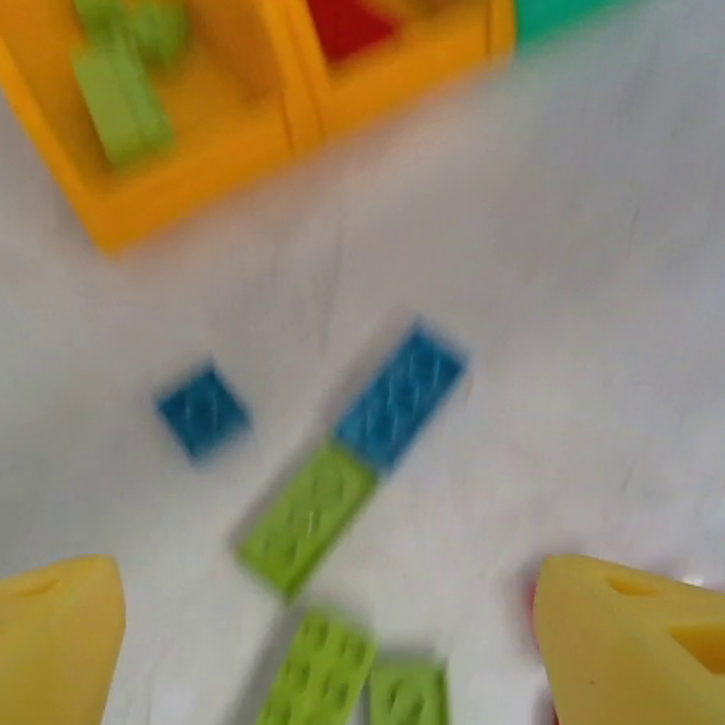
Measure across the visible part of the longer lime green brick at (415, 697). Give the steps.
Physical size ~ 3.1 cm
Edge pixels: (370, 697), (448, 697)
Apparent size = 448 - 370 = 78 px
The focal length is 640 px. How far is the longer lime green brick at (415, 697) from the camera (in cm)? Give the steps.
Distance from the camera = focal length * physical size / apparent size = 640 * 3.1 / 78 = 25.4 cm
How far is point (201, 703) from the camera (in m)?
0.25
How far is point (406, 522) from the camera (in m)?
0.28
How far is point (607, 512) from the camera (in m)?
0.29
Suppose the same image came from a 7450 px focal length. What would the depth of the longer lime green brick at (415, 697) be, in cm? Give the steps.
Distance from the camera = focal length * physical size / apparent size = 7450 * 3.1 / 78 = 296.1 cm
